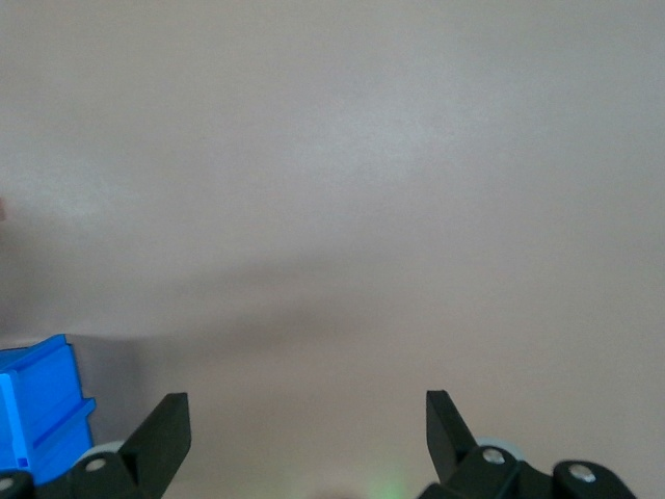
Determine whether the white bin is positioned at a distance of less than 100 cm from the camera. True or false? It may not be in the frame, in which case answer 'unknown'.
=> unknown
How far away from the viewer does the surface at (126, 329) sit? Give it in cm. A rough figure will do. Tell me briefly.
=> The depth of the surface at (126, 329) is 66 cm.
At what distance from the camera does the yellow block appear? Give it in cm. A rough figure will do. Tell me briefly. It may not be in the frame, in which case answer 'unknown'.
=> unknown
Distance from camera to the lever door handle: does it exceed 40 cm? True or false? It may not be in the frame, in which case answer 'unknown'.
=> unknown
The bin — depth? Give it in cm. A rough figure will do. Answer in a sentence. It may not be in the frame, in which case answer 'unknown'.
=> The distance from the camera to the bin comes out to 56 cm.
